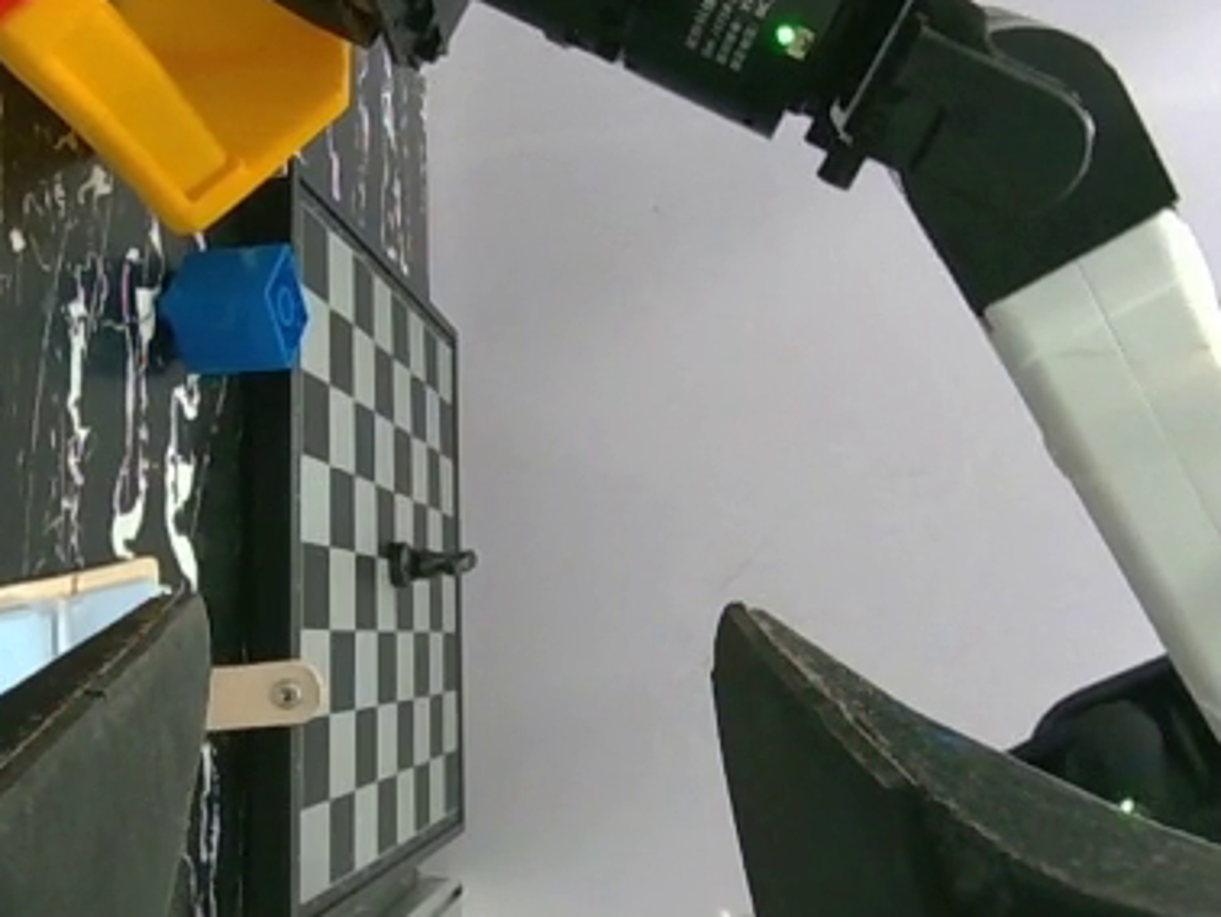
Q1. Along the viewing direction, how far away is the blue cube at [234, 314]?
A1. Depth: 43.2 cm.

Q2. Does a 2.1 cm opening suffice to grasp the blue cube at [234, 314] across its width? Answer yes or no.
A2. no

